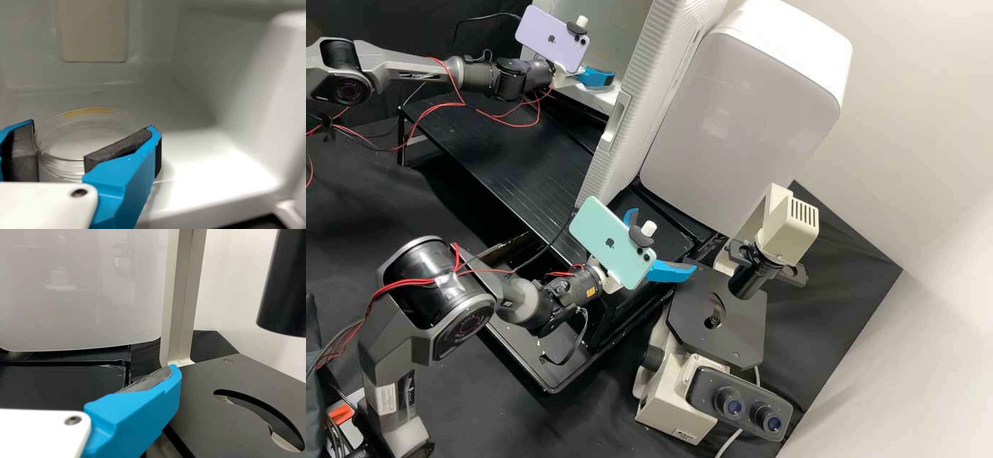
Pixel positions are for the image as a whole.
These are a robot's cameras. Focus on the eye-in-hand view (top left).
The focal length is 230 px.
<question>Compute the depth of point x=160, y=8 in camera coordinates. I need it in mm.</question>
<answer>Estimated at 354 millimeters.</answer>
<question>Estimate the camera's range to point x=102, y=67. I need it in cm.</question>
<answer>37.8 centimeters, roughly.</answer>
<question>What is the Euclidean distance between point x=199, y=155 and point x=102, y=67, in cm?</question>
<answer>My estimate is 22.7 centimeters.</answer>
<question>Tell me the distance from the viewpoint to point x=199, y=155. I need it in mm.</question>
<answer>Maybe 241 millimeters.</answer>
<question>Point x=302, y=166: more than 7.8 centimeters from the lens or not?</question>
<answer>yes</answer>
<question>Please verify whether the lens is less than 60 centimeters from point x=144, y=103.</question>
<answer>yes</answer>
